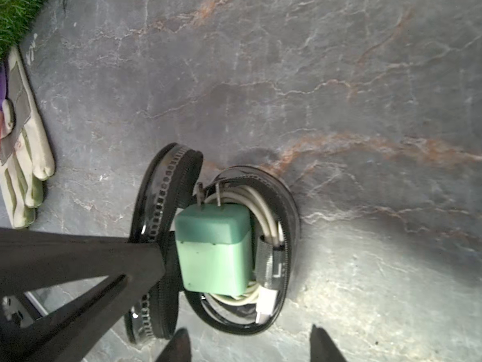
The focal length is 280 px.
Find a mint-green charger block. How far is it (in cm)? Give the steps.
Position in the image: (211, 229)
Edges: (212, 204), (215, 293)
Apparent size = sqrt((215 - 212)^2 + (293 - 204)^2) = 89 px
Actual size ≈ 4.1 cm
Distance from the camera = focal length * actual size / apparent size = 280 * 4.1 / 89 = 12.9 cm
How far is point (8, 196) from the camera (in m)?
0.36
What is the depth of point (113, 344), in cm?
27.7
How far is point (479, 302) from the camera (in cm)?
12.3
